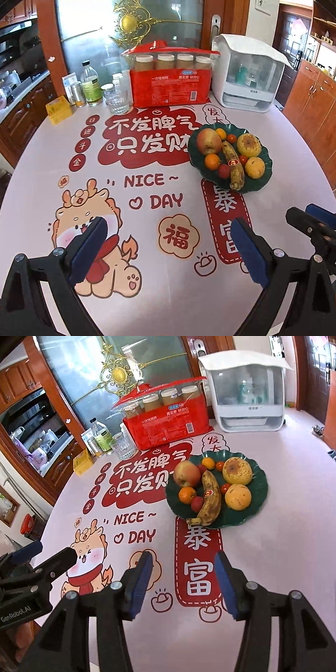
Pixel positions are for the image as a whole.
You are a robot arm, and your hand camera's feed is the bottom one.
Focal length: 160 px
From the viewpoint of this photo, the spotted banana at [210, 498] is 304 millimeters away.
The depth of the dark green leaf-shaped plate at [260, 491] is 295 millimeters.
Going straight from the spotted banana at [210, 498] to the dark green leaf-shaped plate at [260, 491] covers 113 millimeters.
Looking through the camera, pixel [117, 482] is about 526 millimeters away.
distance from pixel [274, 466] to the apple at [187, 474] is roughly 249 millimeters
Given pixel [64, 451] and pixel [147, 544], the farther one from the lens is pixel [64, 451].
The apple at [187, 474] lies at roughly 346 millimeters from the camera.
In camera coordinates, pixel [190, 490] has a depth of 344 millimeters.
